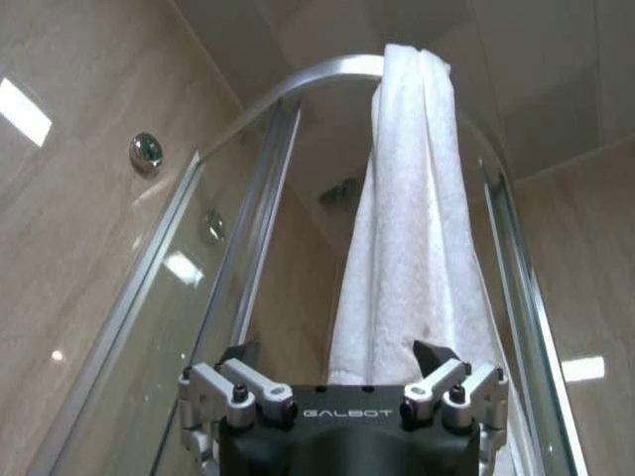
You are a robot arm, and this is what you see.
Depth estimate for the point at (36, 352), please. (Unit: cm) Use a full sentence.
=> The distance between the lens and the point at (36, 352) is 67.7cm.
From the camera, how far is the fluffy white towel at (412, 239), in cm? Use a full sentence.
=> The fluffy white towel at (412, 239) has a depth from the camera of 41.5cm.
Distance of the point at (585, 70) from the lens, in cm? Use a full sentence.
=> In camera coordinates, the point at (585, 70) has a depth of 107.6cm.
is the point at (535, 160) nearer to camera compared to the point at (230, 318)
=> no
